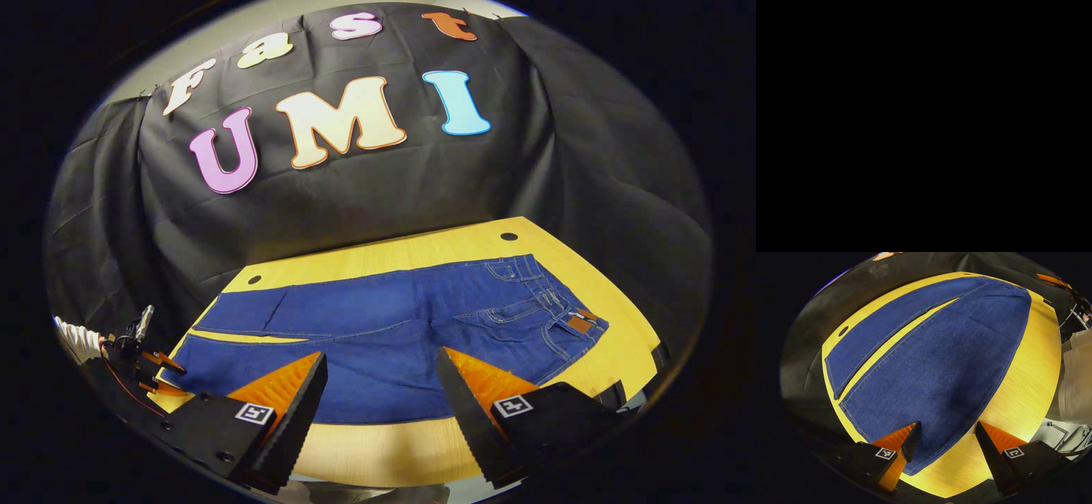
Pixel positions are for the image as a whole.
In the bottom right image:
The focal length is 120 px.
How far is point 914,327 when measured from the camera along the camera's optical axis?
0.204 m

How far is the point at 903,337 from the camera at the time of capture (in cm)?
20.0

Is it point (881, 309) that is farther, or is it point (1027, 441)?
point (881, 309)

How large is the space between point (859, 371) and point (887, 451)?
0.184 meters

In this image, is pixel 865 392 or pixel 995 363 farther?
pixel 865 392

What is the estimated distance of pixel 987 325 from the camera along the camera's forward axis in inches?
6.44

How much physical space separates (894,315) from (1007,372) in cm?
28.1

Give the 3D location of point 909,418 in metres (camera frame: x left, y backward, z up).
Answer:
(0.021, -0.144, -0.061)

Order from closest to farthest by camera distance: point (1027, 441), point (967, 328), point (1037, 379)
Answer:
1. point (1027, 441)
2. point (1037, 379)
3. point (967, 328)

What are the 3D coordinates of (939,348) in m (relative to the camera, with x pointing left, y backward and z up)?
(-0.023, -0.169, 0.053)

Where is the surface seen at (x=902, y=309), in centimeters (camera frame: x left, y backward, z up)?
(6.5, -24.3, 19.8)

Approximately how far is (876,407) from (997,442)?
0.546ft

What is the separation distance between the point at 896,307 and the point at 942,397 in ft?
0.980

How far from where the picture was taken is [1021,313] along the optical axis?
15.3cm

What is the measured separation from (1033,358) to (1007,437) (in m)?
0.158

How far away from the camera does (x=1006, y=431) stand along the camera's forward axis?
0.353 feet

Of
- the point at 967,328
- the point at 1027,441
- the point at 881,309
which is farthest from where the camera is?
the point at 881,309

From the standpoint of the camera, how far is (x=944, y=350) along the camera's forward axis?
0.544 feet

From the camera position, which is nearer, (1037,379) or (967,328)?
(1037,379)

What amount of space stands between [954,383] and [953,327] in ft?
0.378

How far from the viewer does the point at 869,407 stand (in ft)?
0.540

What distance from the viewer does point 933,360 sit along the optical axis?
0.165 meters

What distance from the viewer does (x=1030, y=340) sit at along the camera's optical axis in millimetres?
133
